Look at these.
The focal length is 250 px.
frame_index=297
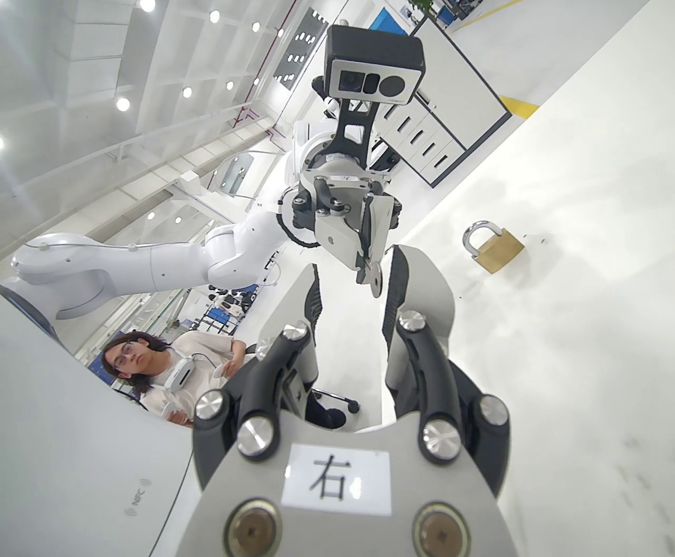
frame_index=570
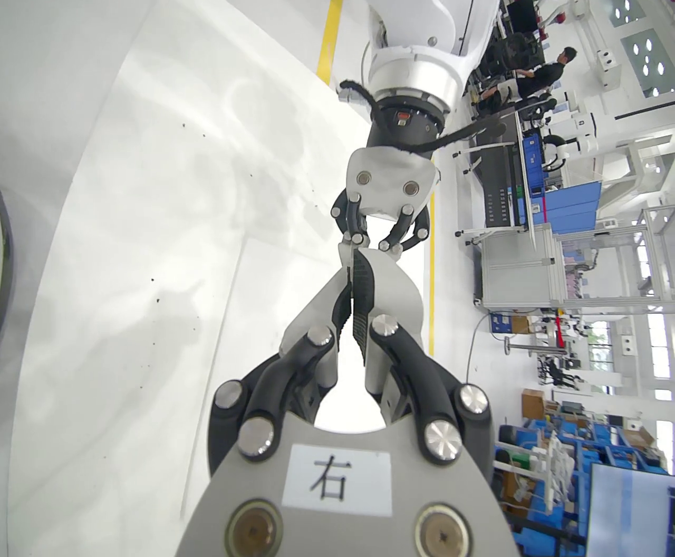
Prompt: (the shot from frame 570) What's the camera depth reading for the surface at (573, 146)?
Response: 290.7 cm

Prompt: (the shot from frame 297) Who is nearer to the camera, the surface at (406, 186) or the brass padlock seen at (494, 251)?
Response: The brass padlock seen at (494, 251)

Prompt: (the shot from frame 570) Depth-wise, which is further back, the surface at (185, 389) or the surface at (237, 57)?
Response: The surface at (237, 57)

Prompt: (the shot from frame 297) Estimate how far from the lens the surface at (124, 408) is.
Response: 32.8 cm

